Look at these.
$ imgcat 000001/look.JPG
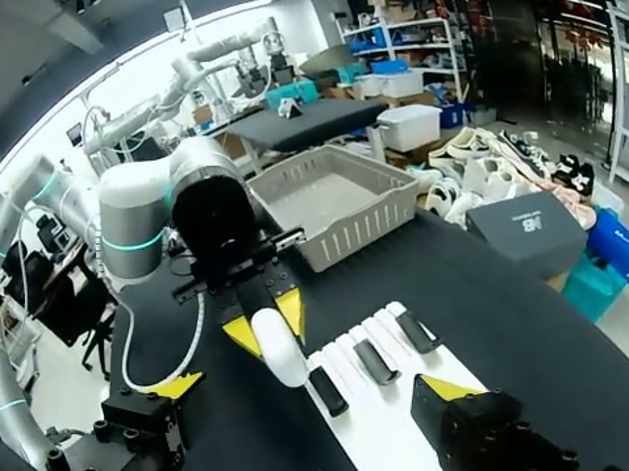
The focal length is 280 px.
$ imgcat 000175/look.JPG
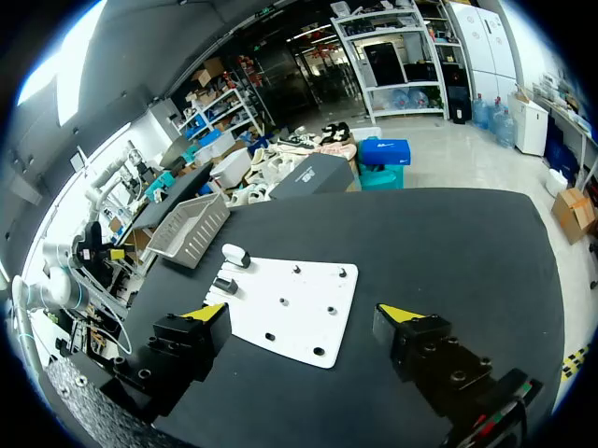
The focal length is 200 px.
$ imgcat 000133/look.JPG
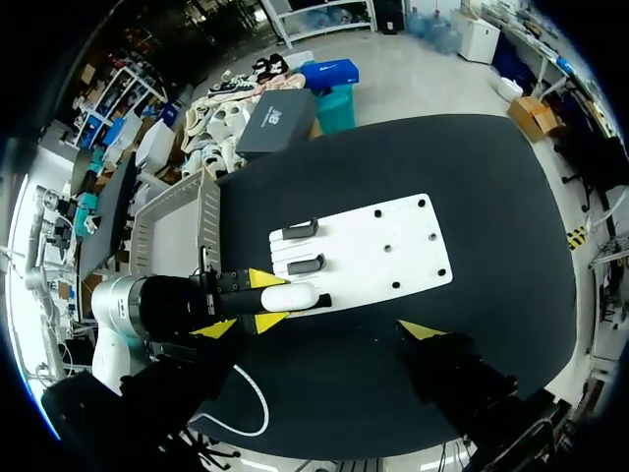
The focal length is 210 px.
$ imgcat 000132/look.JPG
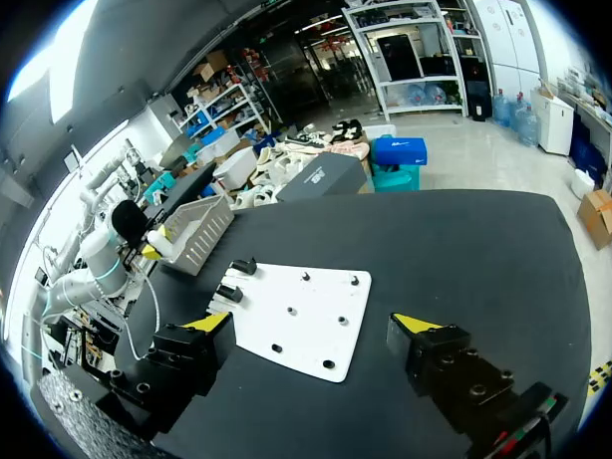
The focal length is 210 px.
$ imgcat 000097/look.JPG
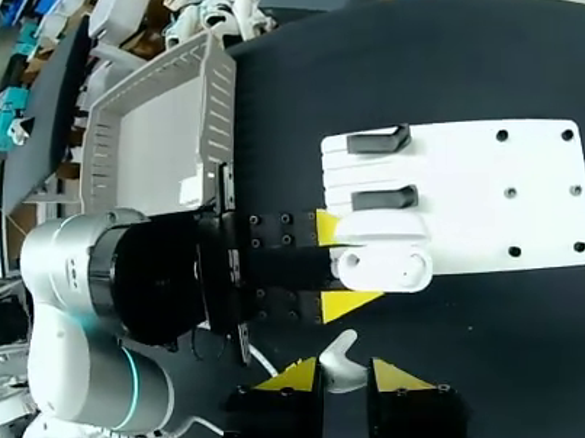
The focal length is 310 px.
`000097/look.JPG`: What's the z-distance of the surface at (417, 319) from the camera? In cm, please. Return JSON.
{"answer_cm": 30.1}

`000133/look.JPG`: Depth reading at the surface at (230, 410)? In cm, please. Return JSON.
{"answer_cm": 34.2}

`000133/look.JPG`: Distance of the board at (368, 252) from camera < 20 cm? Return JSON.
{"answer": false}

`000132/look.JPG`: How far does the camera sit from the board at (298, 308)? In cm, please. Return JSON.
{"answer_cm": 29.4}

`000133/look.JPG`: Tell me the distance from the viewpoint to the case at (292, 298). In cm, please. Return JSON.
{"answer_cm": 16.8}

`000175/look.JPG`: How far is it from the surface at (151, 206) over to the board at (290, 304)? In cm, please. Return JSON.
{"answer_cm": 214.0}

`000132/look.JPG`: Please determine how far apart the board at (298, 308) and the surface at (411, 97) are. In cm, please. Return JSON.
{"answer_cm": 313.0}

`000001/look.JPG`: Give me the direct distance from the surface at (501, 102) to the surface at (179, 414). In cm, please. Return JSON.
{"answer_cm": 454.9}

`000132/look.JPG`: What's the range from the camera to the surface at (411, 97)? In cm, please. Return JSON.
{"answer_cm": 223.2}

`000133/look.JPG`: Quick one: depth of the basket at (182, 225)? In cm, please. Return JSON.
{"answer_cm": 47.6}

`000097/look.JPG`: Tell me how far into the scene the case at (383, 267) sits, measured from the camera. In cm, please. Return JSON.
{"answer_cm": 14.9}

